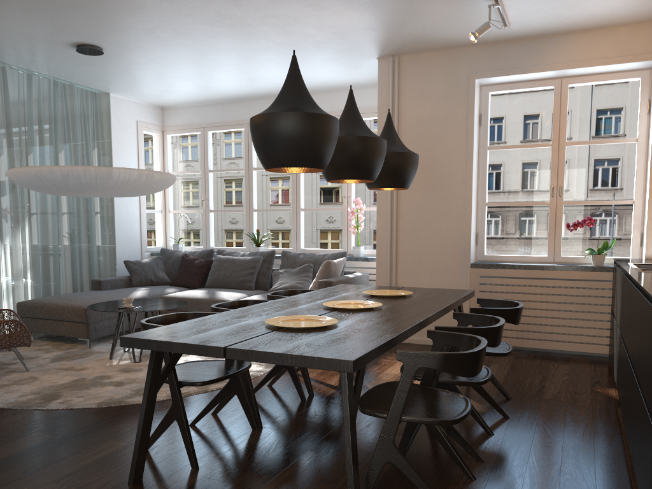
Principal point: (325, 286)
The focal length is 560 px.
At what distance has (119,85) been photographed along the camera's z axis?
6544mm

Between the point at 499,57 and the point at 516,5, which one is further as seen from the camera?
the point at 499,57

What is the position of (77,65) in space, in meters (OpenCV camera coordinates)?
(-2.54, -2.25, 5.74)

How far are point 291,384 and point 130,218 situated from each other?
4216mm

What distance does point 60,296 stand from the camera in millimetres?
5838

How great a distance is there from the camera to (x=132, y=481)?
8.28ft

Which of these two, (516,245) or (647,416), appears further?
(516,245)

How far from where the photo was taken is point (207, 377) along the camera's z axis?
2793mm

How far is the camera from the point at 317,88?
22.0 feet

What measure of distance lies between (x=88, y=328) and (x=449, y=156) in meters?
3.77

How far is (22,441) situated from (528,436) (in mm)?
2754

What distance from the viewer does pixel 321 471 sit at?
2.66 meters

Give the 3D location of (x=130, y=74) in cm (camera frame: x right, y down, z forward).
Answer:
(-210, -229, 605)

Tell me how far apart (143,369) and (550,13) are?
4237mm

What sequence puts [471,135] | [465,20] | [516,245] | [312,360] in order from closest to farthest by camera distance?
[312,360] < [465,20] < [471,135] < [516,245]

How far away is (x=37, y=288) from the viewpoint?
20.0ft

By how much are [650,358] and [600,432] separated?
1207mm

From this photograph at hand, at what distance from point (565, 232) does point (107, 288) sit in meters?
51.3

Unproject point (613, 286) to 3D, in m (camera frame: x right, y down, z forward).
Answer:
(2.38, 0.00, 4.66)

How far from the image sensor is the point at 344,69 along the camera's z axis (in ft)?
19.3

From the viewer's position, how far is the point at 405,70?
212 inches

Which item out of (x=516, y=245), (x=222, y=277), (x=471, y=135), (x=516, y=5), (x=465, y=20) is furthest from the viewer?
(x=516, y=245)

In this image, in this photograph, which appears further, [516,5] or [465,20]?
[465,20]
